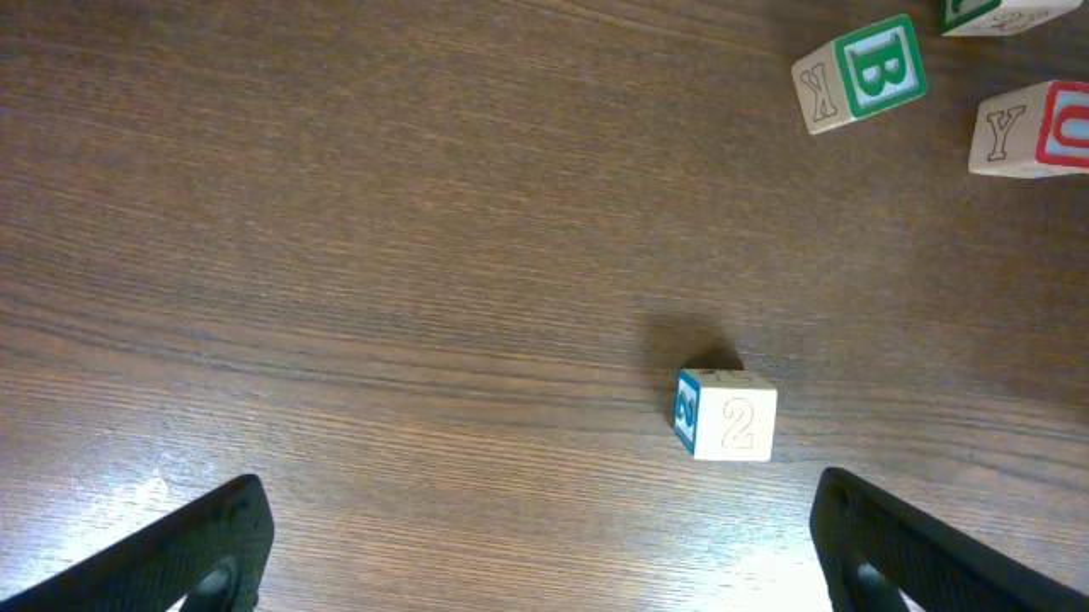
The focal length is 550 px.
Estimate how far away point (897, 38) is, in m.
0.20
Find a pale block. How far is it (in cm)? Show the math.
Location: (1030, 138)
Edge pixels: (1028, 87), (1028, 177)
Apparent size = 177 − 87 = 90 px
Physical size ≈ 3.4 cm
Distance = focal length × physical size ÷ apparent size = 550 × 3.4 ÷ 90 = 20.8 cm
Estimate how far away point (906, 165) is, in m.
0.23
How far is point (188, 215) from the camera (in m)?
0.22
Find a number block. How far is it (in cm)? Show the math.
Location: (724, 415)
Edge pixels: (724, 460), (727, 372)
Apparent size = √((727 − 724)² + (460 − 372)²) = 88 px
Physical size ≈ 3.4 cm
Distance = focal length × physical size ÷ apparent size = 550 × 3.4 ÷ 88 = 21.2 cm
